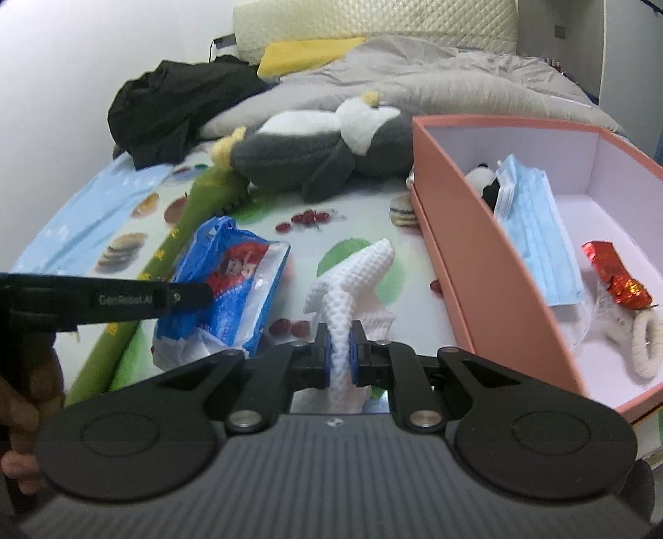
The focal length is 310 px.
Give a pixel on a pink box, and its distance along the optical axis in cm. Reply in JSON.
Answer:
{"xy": [468, 249], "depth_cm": 20.0}

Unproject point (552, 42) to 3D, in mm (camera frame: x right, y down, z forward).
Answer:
(1446, -1443, 1282)

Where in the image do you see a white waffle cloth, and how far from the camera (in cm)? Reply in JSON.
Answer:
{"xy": [356, 270], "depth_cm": 16.2}

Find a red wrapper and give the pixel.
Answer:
[613, 274]

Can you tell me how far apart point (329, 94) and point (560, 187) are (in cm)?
51.8

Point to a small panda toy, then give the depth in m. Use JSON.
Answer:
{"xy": [485, 183], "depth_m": 0.326}

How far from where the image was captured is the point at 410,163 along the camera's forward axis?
41.3 cm

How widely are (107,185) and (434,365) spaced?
35.35 inches

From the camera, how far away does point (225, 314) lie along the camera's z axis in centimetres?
22.0

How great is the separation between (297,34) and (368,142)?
1.755 m

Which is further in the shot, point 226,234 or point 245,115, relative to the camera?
point 245,115

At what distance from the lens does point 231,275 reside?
0.783 feet

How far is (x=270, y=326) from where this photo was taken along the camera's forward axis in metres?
0.275

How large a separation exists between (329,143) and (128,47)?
70.20 inches

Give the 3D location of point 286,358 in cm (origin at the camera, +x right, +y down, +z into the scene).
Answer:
(-1.5, 3.0, 8.7)

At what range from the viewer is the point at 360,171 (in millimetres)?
430

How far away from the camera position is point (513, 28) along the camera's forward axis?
129.4 cm

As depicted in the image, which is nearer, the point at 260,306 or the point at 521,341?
the point at 521,341

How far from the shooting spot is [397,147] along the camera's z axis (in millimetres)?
390

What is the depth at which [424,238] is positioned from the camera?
1.104 ft
